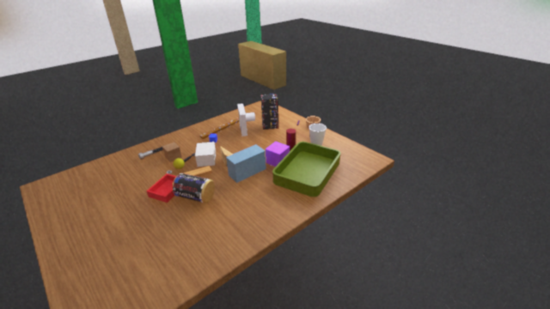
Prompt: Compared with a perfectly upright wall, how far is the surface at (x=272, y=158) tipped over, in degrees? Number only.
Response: 0

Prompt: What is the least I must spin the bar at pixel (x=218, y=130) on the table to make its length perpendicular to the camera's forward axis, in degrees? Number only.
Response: 48

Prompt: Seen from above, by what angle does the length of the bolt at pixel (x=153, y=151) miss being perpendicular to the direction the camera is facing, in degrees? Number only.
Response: 40

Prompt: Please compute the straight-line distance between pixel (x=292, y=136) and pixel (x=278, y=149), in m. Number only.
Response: 0.090

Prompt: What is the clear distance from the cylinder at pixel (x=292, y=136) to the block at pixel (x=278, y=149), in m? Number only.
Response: 0.041

